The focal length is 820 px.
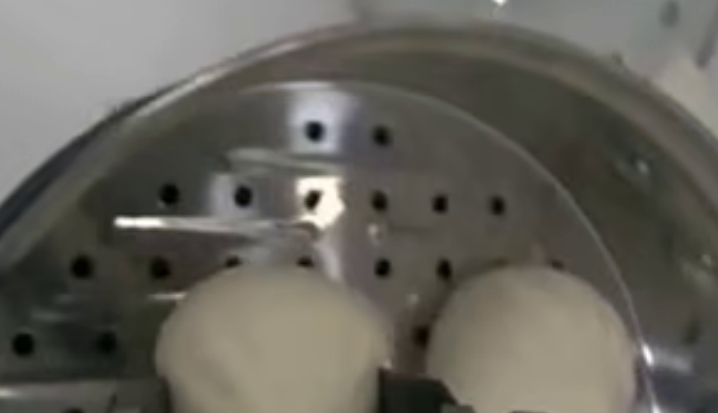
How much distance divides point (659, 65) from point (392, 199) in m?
0.32

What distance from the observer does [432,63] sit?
250mm

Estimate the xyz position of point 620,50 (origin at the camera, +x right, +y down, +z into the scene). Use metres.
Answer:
(0.158, -0.096, 0.532)

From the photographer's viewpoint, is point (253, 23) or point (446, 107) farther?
point (253, 23)

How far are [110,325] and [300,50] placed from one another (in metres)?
0.11

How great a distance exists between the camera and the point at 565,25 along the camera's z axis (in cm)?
51.3

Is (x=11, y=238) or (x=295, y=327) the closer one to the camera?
(x=11, y=238)

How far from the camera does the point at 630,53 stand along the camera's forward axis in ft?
1.75

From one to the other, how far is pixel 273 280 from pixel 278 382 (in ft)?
0.10

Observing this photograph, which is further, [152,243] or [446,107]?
[446,107]

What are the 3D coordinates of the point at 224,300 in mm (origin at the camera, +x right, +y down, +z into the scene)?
(-38, 26, 226)

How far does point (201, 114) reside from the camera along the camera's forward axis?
0.25 metres

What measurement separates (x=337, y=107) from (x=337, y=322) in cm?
8.2

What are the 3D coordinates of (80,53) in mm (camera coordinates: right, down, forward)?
(-136, -75, 382)

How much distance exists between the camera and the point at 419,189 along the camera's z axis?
0.963 ft

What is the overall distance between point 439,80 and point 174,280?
4.29 inches

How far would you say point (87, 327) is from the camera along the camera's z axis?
0.24 m

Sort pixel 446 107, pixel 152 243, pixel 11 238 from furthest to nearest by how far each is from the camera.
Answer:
pixel 446 107, pixel 152 243, pixel 11 238

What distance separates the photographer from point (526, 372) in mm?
266

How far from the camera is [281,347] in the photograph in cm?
22.3

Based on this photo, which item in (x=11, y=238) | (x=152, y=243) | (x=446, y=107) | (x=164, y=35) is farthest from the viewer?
(x=164, y=35)

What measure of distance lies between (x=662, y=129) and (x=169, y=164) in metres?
0.15

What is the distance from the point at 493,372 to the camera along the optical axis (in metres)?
0.27
